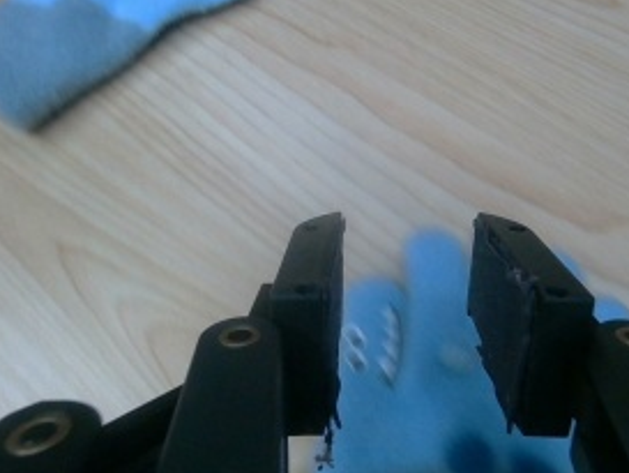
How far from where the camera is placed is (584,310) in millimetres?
69

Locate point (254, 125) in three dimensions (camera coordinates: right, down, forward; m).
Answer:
(-0.022, -0.042, 0.193)

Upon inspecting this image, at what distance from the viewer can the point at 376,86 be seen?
197 mm

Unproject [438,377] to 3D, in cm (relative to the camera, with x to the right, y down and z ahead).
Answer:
(3.6, 4.1, 14.3)

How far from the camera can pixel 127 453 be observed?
0.214 feet

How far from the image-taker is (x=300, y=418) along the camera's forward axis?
80mm

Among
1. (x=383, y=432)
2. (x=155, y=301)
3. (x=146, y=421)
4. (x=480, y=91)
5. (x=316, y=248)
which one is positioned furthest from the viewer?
(x=480, y=91)

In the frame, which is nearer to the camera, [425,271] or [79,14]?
[425,271]

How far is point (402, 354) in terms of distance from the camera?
14.6 centimetres

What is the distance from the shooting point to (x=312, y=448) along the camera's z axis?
0.468ft

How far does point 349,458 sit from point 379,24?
0.169m

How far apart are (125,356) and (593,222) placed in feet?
0.532

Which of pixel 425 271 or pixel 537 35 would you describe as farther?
pixel 537 35

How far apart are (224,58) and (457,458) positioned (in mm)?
170

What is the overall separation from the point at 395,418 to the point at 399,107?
0.115 m

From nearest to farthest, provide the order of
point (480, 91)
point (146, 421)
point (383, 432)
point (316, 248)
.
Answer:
point (146, 421) < point (316, 248) < point (383, 432) < point (480, 91)

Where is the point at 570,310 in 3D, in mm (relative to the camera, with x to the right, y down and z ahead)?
(37, 11, 69)

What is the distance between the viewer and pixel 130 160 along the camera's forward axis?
191 mm

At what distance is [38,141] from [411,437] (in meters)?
0.171

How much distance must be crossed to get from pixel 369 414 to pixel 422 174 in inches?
3.38

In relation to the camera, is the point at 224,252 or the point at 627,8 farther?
the point at 627,8

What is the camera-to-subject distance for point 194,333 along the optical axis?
16.2 centimetres

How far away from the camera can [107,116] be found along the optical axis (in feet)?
0.657
